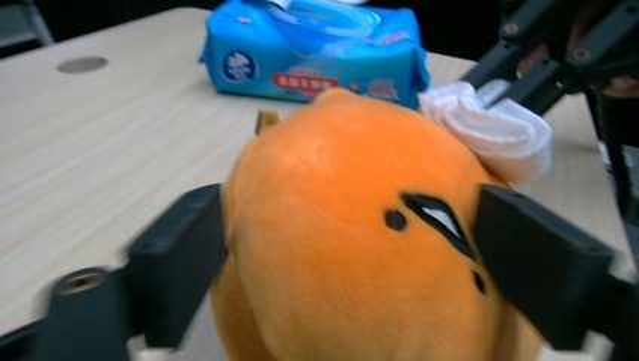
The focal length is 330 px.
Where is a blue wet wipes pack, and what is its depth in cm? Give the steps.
Pixel: (296, 48)
Endpoints: (206, 45), (426, 57)
Apparent size = sqrt((426 - 206)^2 + (57 - 45)^2) = 220 px
Real size ≈ 19.6 cm
Distance from the camera = focal length * real size / apparent size = 330 * 19.6 / 220 = 29.4 cm
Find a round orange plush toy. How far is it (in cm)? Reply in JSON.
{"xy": [353, 282], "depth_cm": 7.4}
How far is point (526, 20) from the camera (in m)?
0.142
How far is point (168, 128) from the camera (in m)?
0.275
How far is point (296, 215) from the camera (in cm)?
7.9
